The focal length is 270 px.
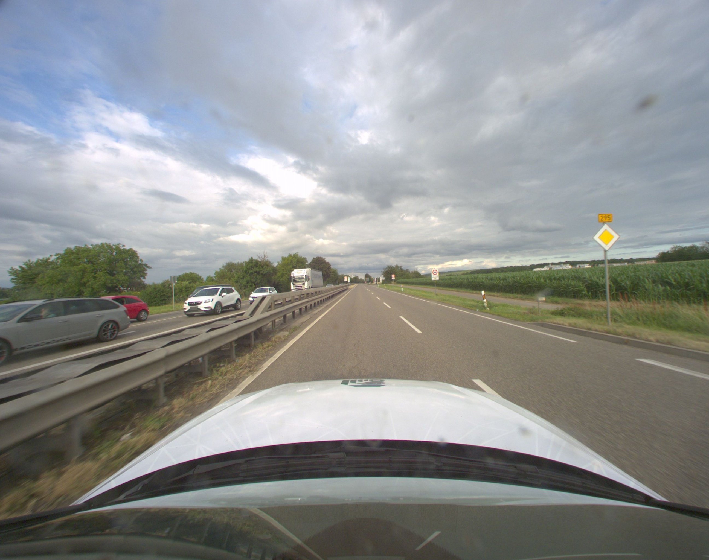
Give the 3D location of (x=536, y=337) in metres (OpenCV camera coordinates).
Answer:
(4.64, 1.54, 6.97)

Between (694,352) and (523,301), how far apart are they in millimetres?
17280

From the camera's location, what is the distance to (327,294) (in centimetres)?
2005

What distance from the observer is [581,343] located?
6262mm

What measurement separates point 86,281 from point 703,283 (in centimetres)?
7848

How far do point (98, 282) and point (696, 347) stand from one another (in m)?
72.2

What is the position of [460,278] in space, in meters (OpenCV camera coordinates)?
(15.77, 0.03, 41.50)

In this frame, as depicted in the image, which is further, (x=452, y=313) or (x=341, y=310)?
(x=341, y=310)

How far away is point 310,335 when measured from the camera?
751cm

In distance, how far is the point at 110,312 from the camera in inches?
338

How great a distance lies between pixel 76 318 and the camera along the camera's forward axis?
7.50 m

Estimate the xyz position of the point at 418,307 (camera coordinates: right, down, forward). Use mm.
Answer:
(3406, 1669, 15338)

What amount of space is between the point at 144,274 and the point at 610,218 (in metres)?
75.7

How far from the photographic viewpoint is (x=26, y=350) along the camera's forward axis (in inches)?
248

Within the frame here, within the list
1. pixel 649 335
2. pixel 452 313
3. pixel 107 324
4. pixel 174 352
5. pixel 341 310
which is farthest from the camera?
pixel 341 310

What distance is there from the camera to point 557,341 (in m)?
6.51

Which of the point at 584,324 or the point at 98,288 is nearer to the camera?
the point at 584,324

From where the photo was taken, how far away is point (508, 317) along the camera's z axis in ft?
35.5

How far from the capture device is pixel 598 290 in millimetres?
17769

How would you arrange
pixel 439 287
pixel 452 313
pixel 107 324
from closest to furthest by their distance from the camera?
pixel 107 324 < pixel 452 313 < pixel 439 287

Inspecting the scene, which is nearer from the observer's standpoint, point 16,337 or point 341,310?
point 16,337

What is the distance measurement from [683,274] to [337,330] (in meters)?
20.6

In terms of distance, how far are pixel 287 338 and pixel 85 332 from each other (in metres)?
6.03
